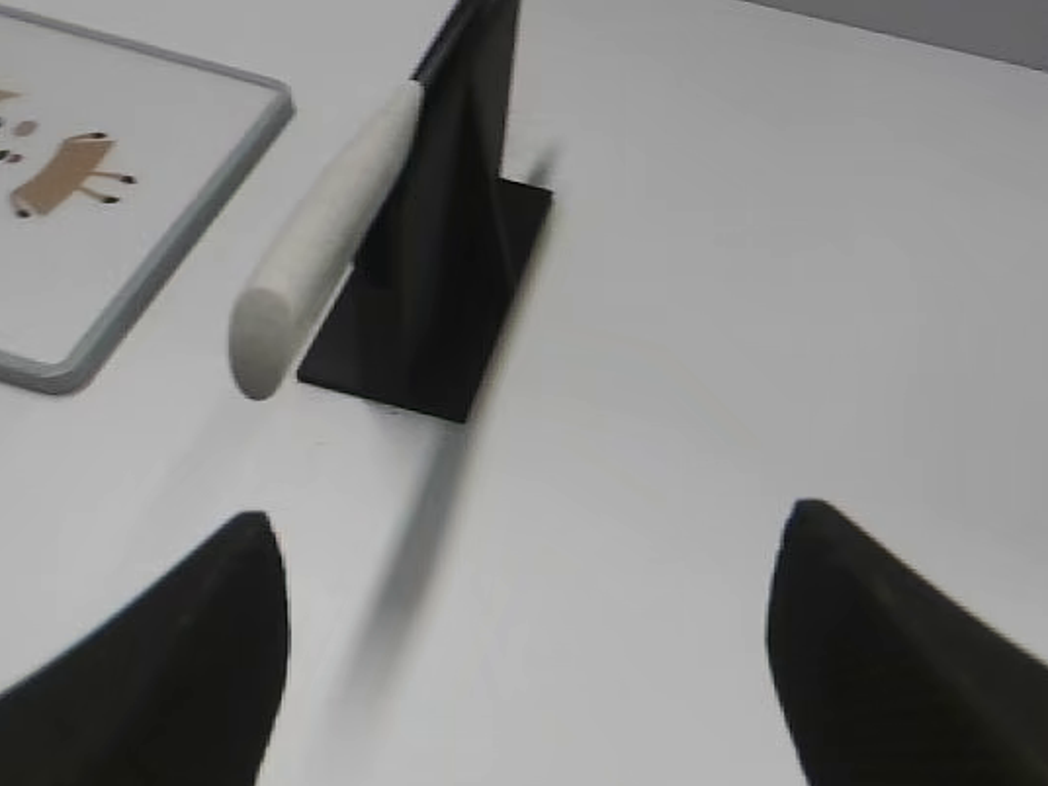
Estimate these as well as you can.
| grip width for the handle located at column 292, row 286 | 2.0 cm. |
| lens-to-handle located at column 292, row 286 distance | 26.1 cm. |
